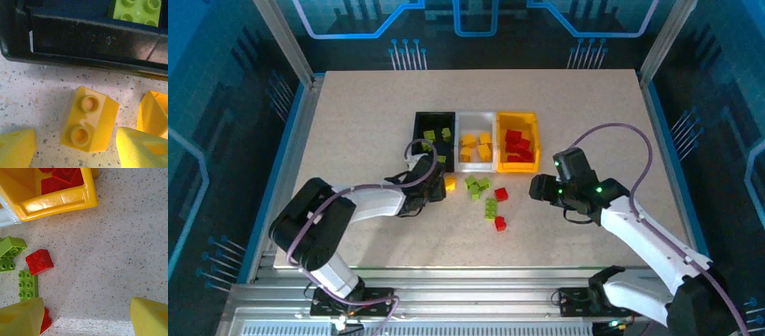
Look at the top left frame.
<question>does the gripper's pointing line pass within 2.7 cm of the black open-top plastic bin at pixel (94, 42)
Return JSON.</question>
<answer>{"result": false}</answer>
